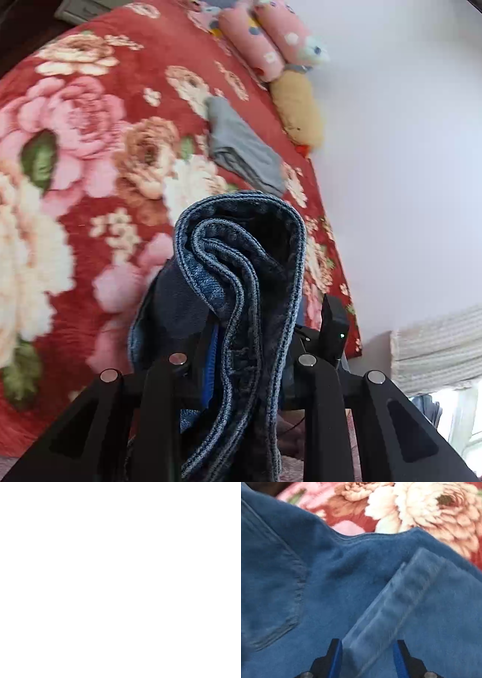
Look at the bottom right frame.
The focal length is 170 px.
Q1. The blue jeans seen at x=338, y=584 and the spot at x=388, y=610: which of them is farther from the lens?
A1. the blue jeans seen at x=338, y=584

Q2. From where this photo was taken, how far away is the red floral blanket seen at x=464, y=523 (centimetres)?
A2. 17.7 centimetres

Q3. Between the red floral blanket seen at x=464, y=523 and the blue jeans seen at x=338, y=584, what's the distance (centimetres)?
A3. 16.7 centimetres

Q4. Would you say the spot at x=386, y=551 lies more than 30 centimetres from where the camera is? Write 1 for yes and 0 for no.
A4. 0

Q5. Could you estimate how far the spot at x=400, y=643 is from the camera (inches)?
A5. 4.2 inches

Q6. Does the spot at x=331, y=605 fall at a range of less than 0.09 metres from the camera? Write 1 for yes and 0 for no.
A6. 0

